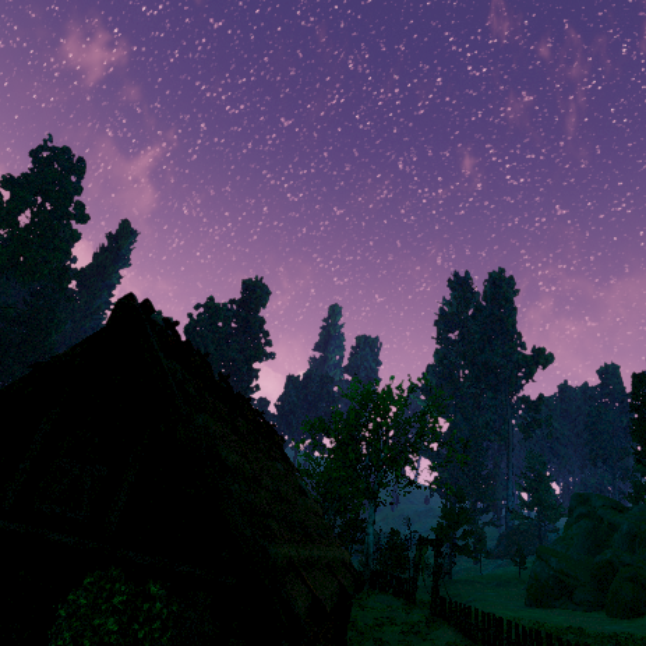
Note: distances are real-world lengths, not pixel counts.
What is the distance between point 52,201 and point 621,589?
298ft

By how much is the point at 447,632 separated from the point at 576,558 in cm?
3031

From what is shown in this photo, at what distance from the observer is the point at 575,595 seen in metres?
39.9

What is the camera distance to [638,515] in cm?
4963

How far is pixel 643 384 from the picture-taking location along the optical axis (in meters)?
59.3

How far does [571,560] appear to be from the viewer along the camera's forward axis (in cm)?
4418

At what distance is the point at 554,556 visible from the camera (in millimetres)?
43198

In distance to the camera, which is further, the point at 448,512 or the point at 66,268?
the point at 66,268

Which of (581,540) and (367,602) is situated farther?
(581,540)

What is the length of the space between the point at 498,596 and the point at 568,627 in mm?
21358

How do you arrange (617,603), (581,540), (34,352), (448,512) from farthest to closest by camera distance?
(34,352) → (448,512) → (581,540) → (617,603)

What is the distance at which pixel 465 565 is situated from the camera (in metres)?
81.4

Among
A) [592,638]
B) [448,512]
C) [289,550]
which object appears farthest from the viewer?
[448,512]

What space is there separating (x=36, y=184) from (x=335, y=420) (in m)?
69.7

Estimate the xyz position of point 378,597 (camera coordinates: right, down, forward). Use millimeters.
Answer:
(3644, 17319, 29478)

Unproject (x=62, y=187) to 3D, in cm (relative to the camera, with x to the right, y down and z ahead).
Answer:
(-4572, -2413, 7900)

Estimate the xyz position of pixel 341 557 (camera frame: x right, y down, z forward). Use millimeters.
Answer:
(640, 7559, 15063)

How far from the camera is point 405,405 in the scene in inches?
1550

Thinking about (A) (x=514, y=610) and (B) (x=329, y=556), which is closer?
(B) (x=329, y=556)

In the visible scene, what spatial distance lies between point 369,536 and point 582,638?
48.2 feet

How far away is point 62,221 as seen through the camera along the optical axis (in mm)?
79272

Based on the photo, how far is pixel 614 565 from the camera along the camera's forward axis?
39966mm

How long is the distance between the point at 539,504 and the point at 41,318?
88027 mm
